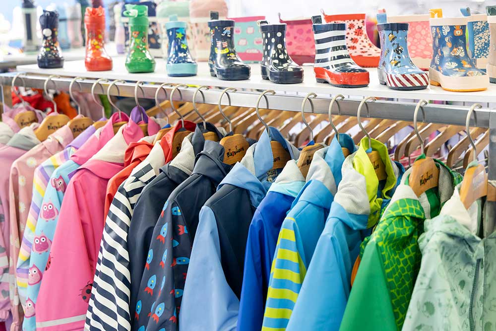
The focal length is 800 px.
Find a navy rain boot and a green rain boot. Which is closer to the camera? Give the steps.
Navy rain boot: at (224, 51), depth ≈ 179.8 cm
Green rain boot: at (138, 40), depth ≈ 199.6 cm
Compare the depths: 179.8 < 199.6
Closer to the camera: navy rain boot
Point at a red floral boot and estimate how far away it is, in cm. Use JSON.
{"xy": [357, 39], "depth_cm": 187.5}
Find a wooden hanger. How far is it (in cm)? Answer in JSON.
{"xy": [425, 165], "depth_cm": 148.7}
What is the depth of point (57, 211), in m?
1.830
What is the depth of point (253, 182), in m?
1.614
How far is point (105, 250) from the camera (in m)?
1.697
